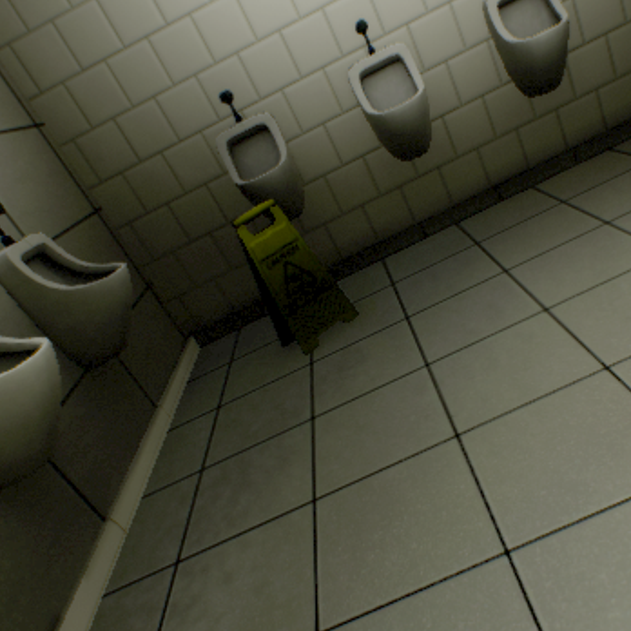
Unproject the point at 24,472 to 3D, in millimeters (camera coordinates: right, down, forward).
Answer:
(-842, 468, 1797)

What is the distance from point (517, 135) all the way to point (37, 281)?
2615 mm

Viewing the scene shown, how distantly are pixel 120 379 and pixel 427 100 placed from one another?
2.07 m

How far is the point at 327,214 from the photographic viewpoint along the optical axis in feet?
11.5

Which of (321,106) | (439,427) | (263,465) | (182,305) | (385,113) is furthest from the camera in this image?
(182,305)

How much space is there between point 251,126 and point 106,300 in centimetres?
136

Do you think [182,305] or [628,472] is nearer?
[628,472]

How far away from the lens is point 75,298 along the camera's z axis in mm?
2371

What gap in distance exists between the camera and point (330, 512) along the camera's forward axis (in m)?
1.74

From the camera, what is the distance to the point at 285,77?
3.26 m

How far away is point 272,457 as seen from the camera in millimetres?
2187

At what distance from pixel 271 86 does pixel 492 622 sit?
2894 millimetres

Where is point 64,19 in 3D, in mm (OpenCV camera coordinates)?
(-1221, -1463, 3175)

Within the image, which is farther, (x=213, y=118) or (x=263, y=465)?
(x=213, y=118)

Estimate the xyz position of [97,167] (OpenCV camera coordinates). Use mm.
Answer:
(-1174, -800, 3430)

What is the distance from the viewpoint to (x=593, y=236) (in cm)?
247

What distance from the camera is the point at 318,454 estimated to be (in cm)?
205

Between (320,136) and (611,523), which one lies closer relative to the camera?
(611,523)

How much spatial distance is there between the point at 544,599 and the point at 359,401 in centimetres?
117

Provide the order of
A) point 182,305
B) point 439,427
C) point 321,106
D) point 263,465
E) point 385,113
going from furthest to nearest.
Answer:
1. point 182,305
2. point 321,106
3. point 385,113
4. point 263,465
5. point 439,427

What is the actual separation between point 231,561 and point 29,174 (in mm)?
2102

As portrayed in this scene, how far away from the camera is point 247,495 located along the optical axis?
2.05 meters

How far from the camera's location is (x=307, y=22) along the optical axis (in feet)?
10.4
